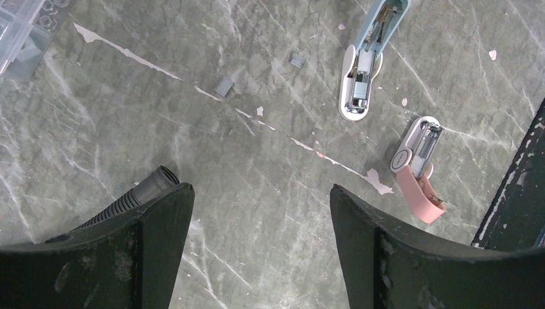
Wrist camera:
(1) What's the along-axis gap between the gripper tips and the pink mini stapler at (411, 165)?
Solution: 7.3 cm
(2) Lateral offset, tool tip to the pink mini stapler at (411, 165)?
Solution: right by 13.3 cm
